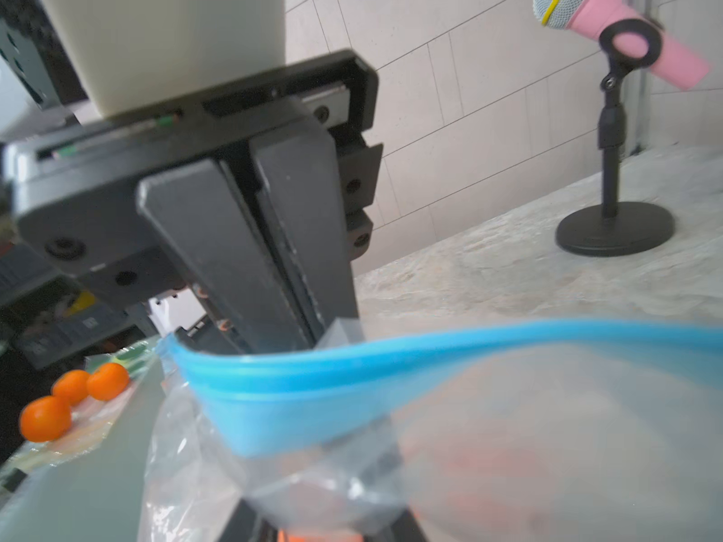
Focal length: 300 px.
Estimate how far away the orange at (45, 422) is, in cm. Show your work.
Actual span ≈ 8.1 cm
Edge pixels: (40, 398), (49, 440)
Span in pixels = √((49 − 40)² + (440 − 398)²) = 43 px
Depth = focal length × actual span ÷ span in pixels = 300 × 8.1 ÷ 43 = 56.5 cm
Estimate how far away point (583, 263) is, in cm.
39.5
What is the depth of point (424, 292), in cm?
49.1
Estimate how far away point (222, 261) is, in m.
0.080
